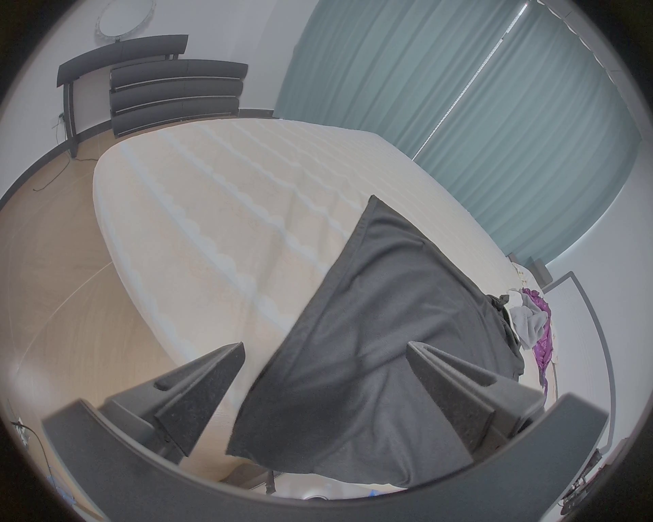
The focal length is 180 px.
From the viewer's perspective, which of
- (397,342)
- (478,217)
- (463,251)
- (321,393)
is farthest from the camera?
(478,217)

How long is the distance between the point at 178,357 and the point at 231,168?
25.2 centimetres

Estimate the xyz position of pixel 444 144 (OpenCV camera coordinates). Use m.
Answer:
(0.959, -0.944, 1.097)

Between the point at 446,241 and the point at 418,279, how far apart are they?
261 mm

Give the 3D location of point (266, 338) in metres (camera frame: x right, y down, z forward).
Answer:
(-0.049, 0.064, 0.134)

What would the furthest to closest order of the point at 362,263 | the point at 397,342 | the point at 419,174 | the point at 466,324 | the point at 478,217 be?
the point at 478,217
the point at 419,174
the point at 466,324
the point at 362,263
the point at 397,342

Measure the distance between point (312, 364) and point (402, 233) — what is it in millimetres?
273

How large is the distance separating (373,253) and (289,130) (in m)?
0.431

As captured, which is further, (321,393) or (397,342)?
(397,342)

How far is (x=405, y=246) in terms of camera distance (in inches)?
11.47

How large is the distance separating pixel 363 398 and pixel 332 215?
0.232 meters

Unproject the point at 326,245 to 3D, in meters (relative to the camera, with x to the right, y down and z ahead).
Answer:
(0.000, -0.020, 0.221)

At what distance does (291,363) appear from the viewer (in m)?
0.128

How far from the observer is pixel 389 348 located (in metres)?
0.168

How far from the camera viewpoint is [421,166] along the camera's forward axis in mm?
1302

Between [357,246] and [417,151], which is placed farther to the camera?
[417,151]

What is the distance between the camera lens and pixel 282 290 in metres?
0.164

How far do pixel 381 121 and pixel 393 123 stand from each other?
0.368 ft

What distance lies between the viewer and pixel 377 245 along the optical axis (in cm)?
25.4

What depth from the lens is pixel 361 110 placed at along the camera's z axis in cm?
127.1

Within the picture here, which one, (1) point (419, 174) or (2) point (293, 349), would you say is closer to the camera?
(2) point (293, 349)

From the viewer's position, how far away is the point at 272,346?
5.25 inches

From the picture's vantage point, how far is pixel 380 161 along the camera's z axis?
597mm
